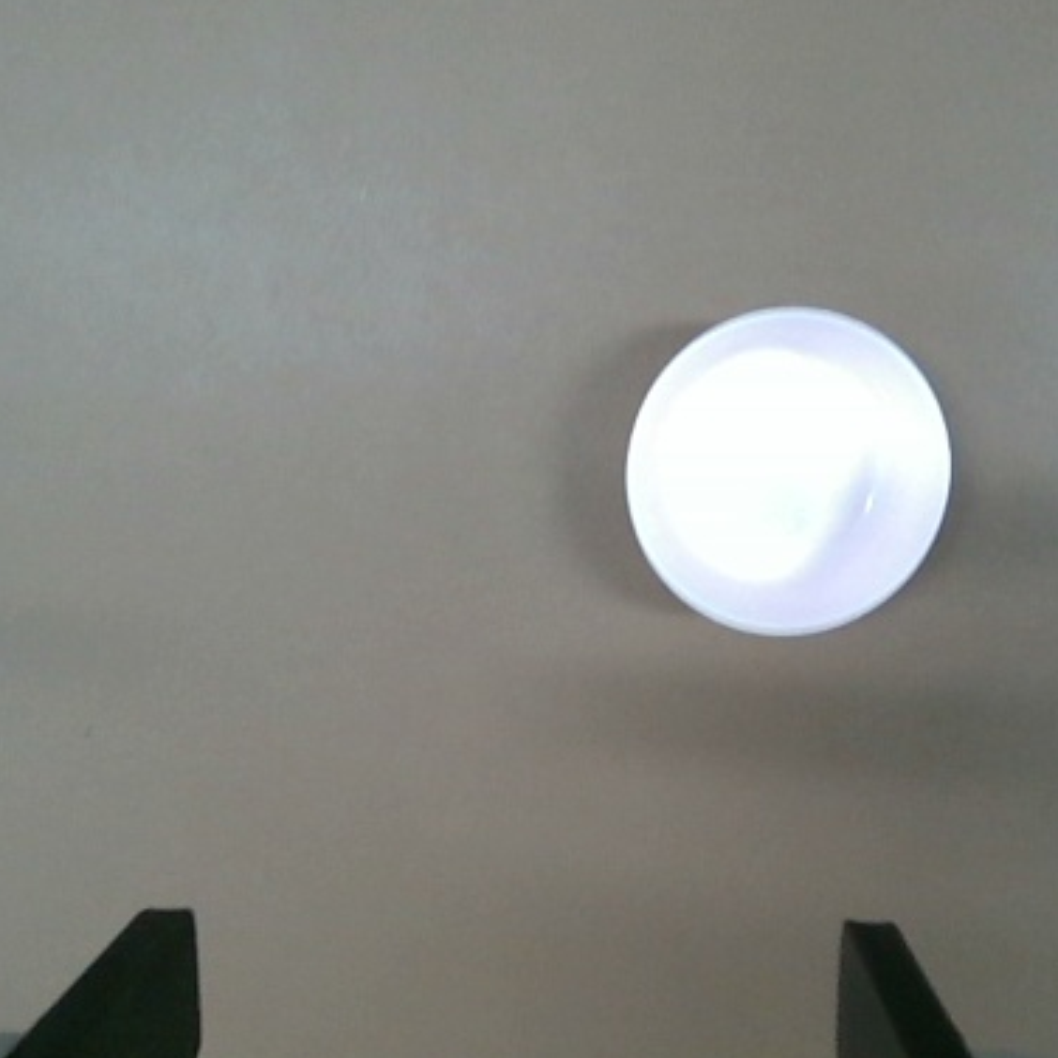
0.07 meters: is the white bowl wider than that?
yep

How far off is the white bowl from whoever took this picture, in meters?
Measured from the camera, the white bowl is 0.433 meters away.

